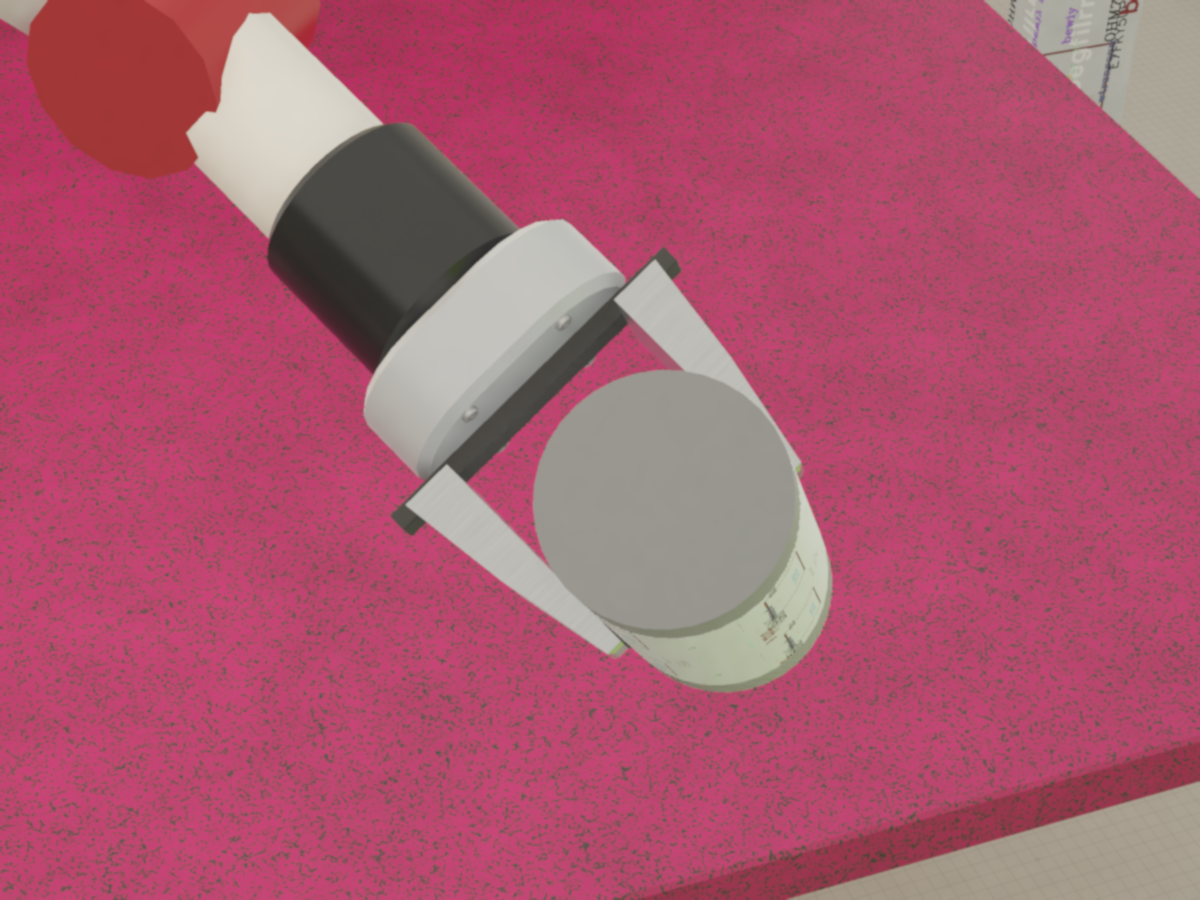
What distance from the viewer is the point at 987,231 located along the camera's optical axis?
4.411ft

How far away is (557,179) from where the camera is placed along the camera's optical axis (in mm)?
1373

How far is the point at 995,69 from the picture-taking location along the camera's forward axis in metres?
1.492

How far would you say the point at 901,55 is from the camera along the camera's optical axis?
1.503 m

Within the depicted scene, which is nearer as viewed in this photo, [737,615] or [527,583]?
[737,615]

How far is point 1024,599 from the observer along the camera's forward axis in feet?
3.604

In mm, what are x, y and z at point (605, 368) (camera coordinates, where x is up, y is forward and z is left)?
(42, 1230, -3)

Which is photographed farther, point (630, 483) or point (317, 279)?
point (317, 279)

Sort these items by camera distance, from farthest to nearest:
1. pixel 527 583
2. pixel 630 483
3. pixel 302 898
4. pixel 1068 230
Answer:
pixel 1068 230 → pixel 302 898 → pixel 527 583 → pixel 630 483

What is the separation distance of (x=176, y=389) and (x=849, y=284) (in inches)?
14.29

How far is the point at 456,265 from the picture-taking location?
2.063 ft

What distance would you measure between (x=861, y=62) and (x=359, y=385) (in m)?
0.450

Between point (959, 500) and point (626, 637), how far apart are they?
607mm

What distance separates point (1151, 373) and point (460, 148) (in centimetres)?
41.9

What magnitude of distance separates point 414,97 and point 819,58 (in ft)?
0.837

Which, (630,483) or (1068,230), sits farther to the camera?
(1068,230)

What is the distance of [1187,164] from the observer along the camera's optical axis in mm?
3152

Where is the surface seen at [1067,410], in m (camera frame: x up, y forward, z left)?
(0.020, 1.214, -0.235)

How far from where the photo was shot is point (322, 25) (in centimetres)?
150.9

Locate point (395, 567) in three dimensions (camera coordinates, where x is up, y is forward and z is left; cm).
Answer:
(-5.4, 110.2, 9.3)

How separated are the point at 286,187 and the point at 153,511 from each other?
507mm

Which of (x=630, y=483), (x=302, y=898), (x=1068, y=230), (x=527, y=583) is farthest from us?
(x=1068, y=230)

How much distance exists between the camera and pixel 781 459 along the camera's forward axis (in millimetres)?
538
